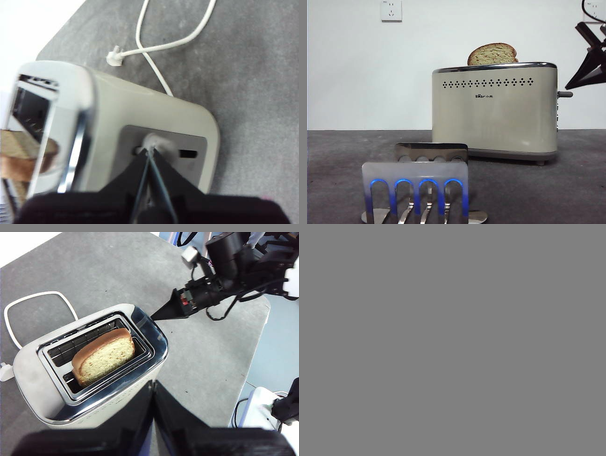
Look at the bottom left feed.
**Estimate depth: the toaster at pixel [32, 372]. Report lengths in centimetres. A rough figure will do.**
33 cm

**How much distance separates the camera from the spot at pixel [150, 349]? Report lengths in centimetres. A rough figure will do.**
39 cm

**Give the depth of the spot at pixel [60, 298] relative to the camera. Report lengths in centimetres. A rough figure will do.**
62 cm

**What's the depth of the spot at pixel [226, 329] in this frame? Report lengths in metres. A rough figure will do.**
0.69 m

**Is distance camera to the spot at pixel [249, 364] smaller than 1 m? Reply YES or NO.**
YES

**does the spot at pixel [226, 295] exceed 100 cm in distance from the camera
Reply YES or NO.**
NO

